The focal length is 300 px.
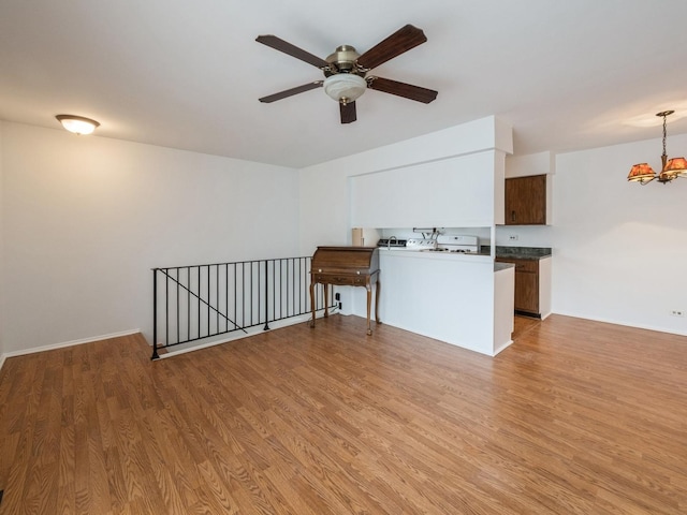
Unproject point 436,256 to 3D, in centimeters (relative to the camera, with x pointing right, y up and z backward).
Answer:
(118, 1, -386)

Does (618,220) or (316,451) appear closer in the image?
(316,451)

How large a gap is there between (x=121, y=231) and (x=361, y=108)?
334 cm

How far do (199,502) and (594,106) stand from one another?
14.2ft

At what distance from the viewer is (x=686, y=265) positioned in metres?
3.87

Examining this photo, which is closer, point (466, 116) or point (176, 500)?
point (176, 500)

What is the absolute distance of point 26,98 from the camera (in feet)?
8.53

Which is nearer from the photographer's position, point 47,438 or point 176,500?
point 176,500

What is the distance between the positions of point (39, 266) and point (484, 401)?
479 cm

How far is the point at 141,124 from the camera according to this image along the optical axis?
10.7 ft

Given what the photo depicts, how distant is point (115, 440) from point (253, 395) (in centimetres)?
95

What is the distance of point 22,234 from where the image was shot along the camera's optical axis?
3.31m

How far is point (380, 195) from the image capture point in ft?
14.7

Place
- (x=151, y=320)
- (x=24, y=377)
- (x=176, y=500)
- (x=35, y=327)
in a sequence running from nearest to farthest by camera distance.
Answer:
(x=176, y=500) → (x=24, y=377) → (x=35, y=327) → (x=151, y=320)

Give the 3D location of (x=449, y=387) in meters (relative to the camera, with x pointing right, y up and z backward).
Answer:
(0.94, -1.16, -2.69)

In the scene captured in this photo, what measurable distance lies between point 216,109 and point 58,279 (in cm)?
274

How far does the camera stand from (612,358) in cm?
325

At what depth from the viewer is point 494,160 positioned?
3.22m

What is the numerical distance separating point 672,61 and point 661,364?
9.29ft

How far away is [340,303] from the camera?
5.19m

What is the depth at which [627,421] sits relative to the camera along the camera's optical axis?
2203 mm

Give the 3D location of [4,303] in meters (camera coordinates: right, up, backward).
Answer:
(-3.62, -0.49, -3.24)

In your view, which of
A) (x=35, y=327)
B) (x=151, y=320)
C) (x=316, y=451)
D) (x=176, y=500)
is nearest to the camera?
(x=176, y=500)
